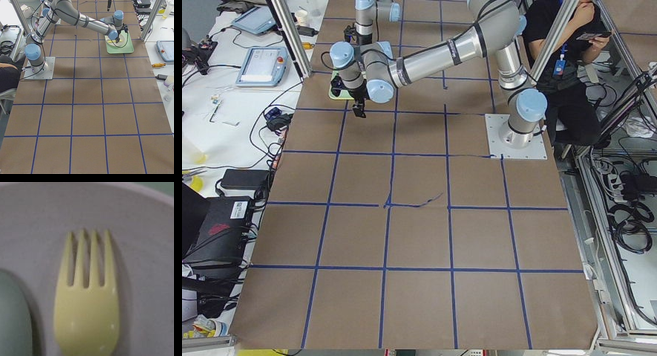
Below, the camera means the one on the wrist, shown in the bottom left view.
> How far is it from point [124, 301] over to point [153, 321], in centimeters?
1.4 centimeters
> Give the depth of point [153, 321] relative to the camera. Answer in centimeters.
16.3 centimeters
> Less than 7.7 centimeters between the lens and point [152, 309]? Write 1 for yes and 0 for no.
0
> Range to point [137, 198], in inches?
5.6 inches
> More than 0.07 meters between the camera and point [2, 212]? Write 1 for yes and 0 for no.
1
